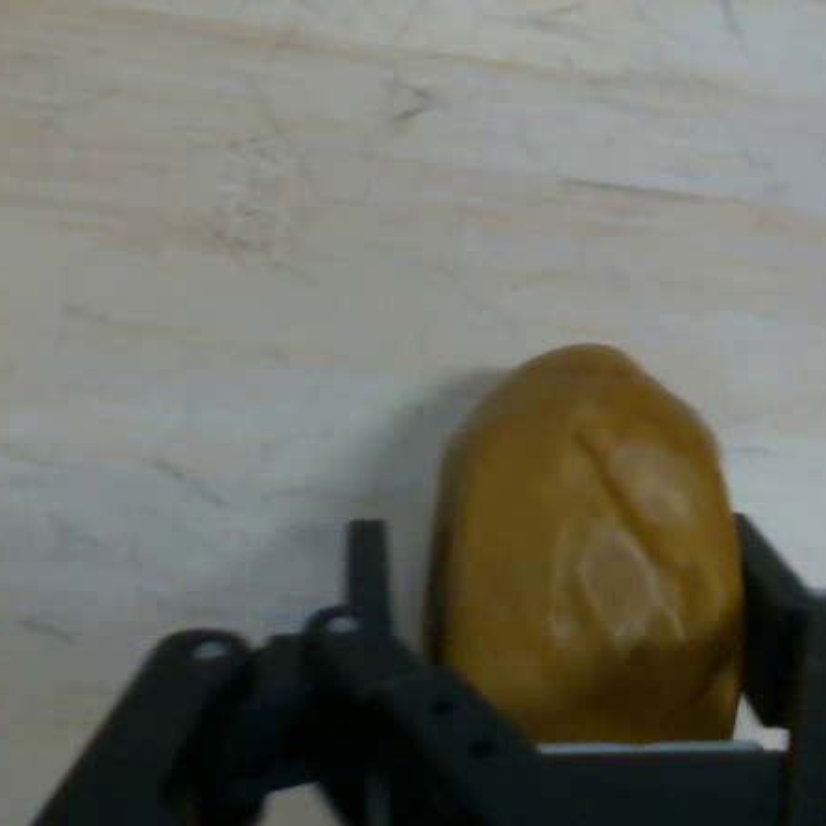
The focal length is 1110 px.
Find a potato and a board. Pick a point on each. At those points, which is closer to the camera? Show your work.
Potato: pixel (584, 534), depth ~ 16.4 cm
Board: pixel (143, 276), depth ~ 20.8 cm
Depths: 16.4 < 20.8
Closer to the camera: potato
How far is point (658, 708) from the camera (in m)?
0.161
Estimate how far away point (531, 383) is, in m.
0.187
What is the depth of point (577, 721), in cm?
15.9
